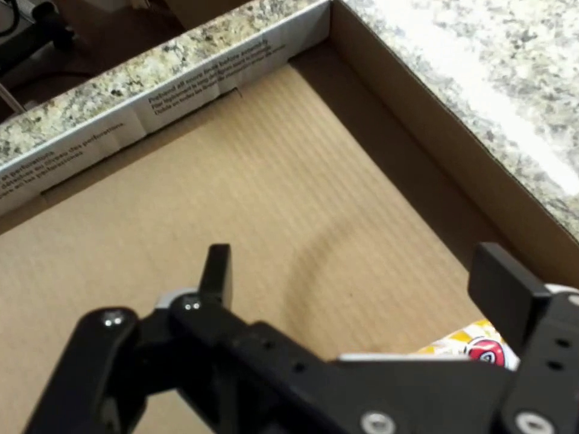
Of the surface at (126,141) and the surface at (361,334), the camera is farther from the surface at (126,141).
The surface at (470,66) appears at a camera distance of 0.318m.
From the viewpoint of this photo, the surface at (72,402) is 0.080m away.
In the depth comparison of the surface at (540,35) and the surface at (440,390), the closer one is the surface at (440,390).
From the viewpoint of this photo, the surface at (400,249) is 0.277m away.
